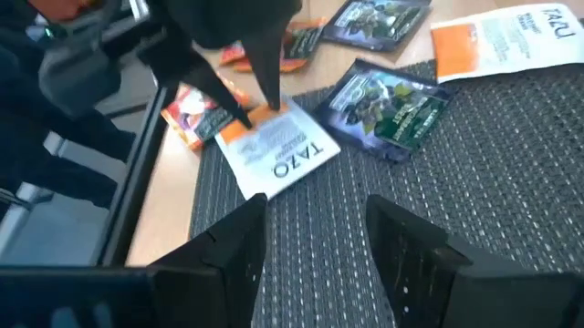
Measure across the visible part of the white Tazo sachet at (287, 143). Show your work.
Physical size ~ 7.1 cm
Opposite edges: (232, 171), (321, 127)
Size in pixels = sqrt((321 - 232)**2 + (171 - 127)**2) = 99 px
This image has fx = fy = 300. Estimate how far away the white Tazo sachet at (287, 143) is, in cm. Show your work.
Distance from the camera = focal length * physical size / size in pixels = 300 * 7.1 / 99 = 21.5 cm
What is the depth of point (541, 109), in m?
0.166
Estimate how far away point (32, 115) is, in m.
1.032
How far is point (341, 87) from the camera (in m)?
0.223
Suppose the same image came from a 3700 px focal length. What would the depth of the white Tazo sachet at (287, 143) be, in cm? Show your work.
Distance from the camera = focal length * physical size / size in pixels = 3700 * 7.1 / 99 = 265.4 cm
